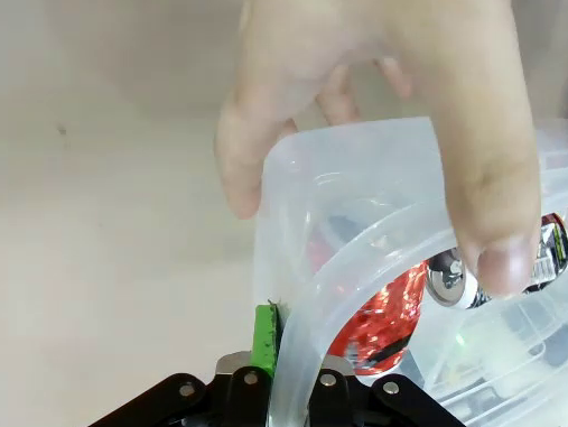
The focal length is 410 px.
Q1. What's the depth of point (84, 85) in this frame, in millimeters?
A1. 262

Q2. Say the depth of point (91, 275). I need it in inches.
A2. 13.7

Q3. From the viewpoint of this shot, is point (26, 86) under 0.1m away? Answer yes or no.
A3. No.

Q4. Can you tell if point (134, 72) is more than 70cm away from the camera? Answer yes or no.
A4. No.

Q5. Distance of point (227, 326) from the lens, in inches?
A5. 17.5

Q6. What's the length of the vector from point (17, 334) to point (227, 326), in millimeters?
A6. 238

